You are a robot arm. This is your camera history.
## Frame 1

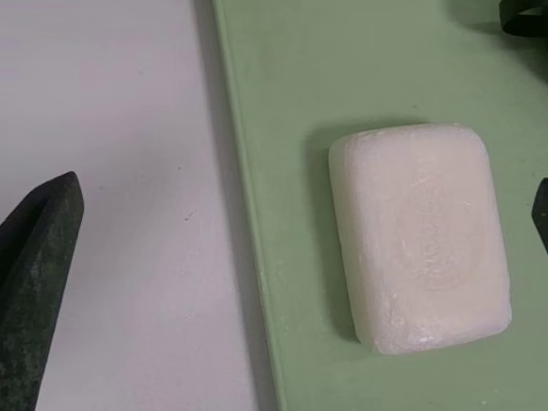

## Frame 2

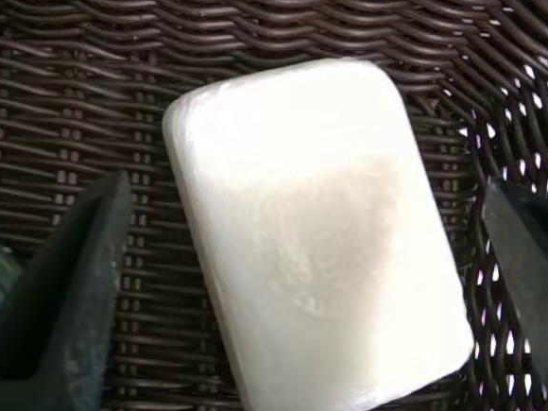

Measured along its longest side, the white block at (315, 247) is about 9.1 cm.
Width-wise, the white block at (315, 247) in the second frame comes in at 6.4 cm.
